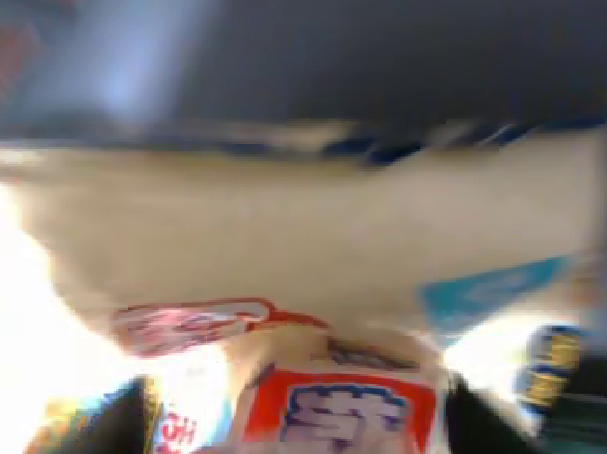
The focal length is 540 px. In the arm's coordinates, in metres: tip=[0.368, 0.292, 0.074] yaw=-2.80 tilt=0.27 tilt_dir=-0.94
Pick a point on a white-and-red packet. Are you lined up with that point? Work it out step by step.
White-and-red packet: at (287, 244)
Going straight down, the gripper lands at: (302, 306)
Error right in the image ≈ -0.001 m
Error up in the image ≈ 0.024 m
Image right, in the arm's axes = (cos(yaw), sin(yaw)) = (cos(-2.80), sin(-2.80)) = (-0.942, -0.335)
Image up, in the arm's axes = (-sin(yaw), cos(yaw)) = (0.335, -0.942)
Move = error right × image right + error up × image up = -0.001 × (-0.942, -0.335) + 0.024 × (0.335, -0.942) = (0.009, -0.022) m
New position = tip + move = (0.368, 0.292) + (0.009, -0.022) = (0.377, 0.270) m
Distance to move = √(0.009² + (-0.022)²) = 0.024 m
Lined up (within 0.02 m)? 0.024 ≥ 0.02, so no
